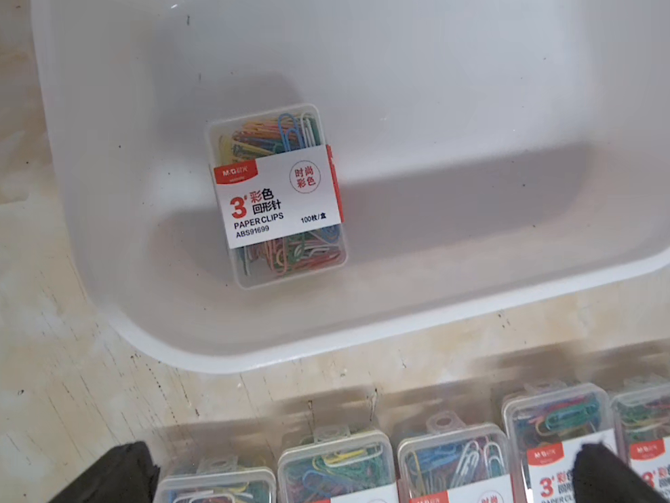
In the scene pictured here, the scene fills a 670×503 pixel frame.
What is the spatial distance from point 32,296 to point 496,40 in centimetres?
24.4

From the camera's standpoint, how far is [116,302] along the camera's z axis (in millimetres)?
151

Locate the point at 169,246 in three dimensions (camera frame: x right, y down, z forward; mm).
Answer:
(-75, -3, 210)

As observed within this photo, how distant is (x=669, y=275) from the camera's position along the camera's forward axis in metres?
0.233

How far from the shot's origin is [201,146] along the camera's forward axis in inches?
8.21

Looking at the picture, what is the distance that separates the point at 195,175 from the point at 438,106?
0.119 meters

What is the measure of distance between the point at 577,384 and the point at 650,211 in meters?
0.091

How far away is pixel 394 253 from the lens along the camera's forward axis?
0.219m

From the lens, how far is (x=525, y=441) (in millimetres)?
208

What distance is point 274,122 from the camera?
7.44 inches

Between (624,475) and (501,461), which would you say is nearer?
(624,475)

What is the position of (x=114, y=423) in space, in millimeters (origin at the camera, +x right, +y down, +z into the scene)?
(-99, 72, 215)

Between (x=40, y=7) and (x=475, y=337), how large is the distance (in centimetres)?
21.5

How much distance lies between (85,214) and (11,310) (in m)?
0.092

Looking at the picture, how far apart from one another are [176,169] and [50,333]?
8.8 centimetres

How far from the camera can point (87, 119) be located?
15.9cm

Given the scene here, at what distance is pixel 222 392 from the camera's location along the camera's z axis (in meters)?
0.219

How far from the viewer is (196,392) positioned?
0.715 ft

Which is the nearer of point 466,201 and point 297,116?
point 297,116

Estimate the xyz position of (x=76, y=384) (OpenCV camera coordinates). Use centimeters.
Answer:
(-11.5, 5.5, 21.2)

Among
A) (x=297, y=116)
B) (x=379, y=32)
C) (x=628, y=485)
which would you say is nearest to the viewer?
(x=628, y=485)

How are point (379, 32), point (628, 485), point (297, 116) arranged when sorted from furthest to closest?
1. point (379, 32)
2. point (297, 116)
3. point (628, 485)

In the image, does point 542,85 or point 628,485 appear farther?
point 542,85
